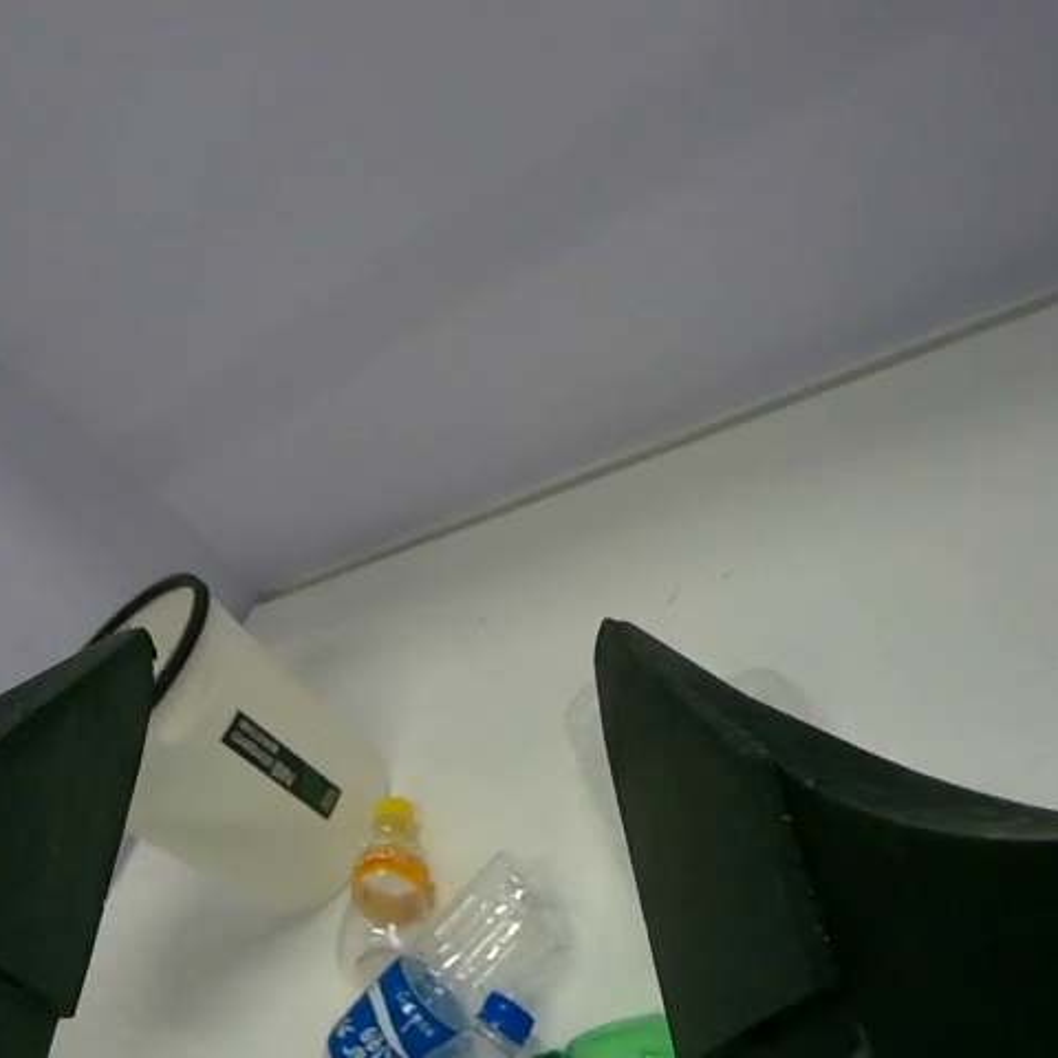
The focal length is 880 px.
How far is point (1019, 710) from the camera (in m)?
0.454
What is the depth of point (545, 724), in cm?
67.8
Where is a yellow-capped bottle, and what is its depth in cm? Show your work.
Location: (391, 882)
Edge pixels: (351, 886), (433, 903)
Size in pixels = sqrt((433 - 351)^2 + (903 - 886)^2) = 84 px
Actual size ≈ 5.9 cm
Depth = focal length * actual size / size in pixels = 880 * 5.9 / 84 = 61.8 cm
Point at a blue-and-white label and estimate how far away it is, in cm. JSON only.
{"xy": [391, 1023], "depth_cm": 50.6}
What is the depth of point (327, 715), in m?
0.717
